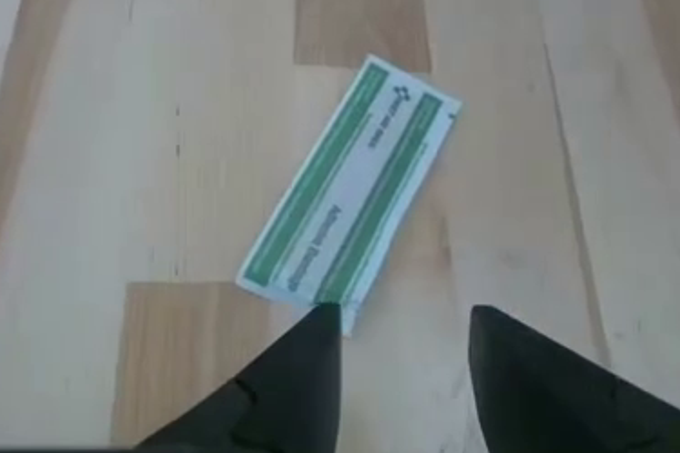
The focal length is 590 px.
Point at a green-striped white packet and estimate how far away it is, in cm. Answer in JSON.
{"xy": [350, 180], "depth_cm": 17.9}
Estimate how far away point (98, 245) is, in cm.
16.2
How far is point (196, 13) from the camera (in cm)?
19.8
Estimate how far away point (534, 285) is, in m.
0.17
